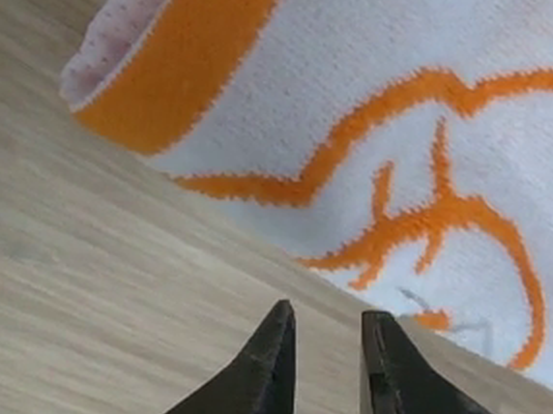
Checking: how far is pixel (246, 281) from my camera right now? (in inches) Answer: 7.5
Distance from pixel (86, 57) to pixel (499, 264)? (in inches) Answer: 4.4
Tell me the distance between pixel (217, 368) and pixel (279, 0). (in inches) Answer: 4.0
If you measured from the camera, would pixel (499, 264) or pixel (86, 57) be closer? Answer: pixel (86, 57)
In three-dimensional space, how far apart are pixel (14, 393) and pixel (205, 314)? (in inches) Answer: 2.0
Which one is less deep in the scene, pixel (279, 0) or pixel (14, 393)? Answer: pixel (279, 0)
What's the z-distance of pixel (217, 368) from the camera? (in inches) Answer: 8.0
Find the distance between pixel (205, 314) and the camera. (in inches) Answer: 7.6
